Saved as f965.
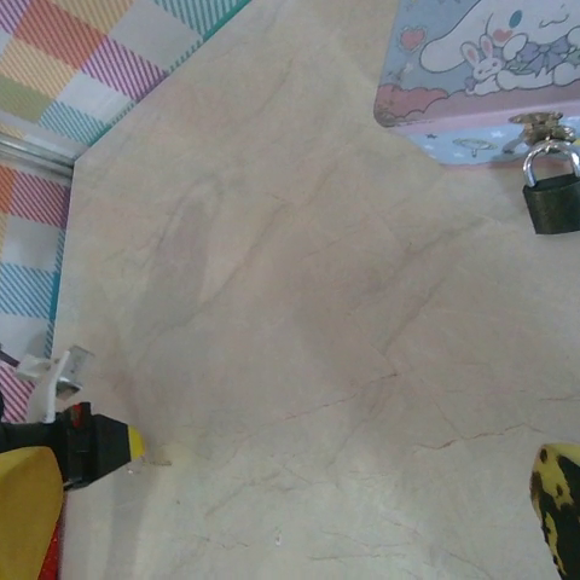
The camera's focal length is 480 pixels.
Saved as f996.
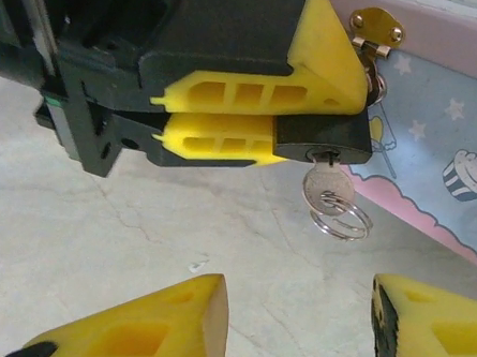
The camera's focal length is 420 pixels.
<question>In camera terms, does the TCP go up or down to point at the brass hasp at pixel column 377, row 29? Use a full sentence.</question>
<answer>To line up on the brass hasp at pixel column 377, row 29, the camera view shows the gripper should go up.</answer>
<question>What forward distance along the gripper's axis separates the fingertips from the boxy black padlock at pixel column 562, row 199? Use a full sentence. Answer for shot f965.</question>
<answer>The along-axis distance from the fingertips to the boxy black padlock at pixel column 562, row 199 works out to 16.4 centimetres.</answer>
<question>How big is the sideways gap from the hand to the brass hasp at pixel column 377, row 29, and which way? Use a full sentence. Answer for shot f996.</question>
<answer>The left/right gap between the gripper fingers and the brass hasp at pixel column 377, row 29 measures 2.7 centimetres to the right.</answer>
